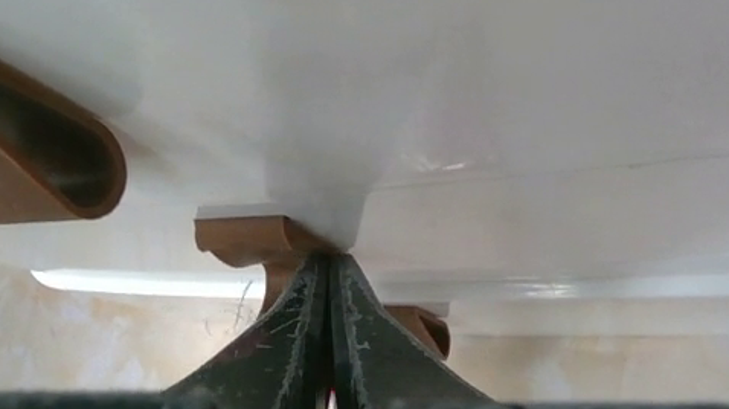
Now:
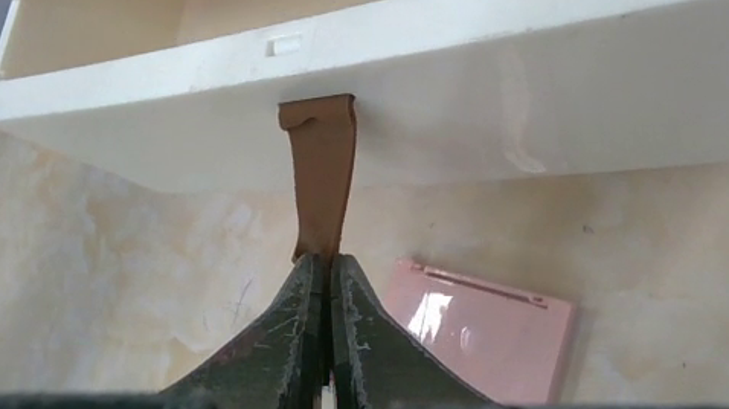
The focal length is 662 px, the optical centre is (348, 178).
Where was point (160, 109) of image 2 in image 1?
out of view
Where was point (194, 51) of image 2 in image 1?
hidden
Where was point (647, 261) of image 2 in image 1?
out of view
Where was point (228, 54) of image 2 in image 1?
out of view
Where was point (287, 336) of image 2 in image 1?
on the gripper
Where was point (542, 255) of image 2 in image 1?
out of view
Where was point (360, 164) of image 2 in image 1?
out of view
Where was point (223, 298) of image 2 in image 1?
out of view
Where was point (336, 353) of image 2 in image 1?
on the gripper
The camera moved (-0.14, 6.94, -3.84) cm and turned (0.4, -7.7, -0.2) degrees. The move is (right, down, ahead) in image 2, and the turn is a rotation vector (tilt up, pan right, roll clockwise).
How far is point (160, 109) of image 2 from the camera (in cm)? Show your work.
Same point in image 1: out of view, so can't triangulate
Depth ≈ 16.5 cm
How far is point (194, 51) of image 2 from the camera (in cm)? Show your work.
Same point in image 1: hidden, so can't triangulate
Depth ≈ 15.6 cm
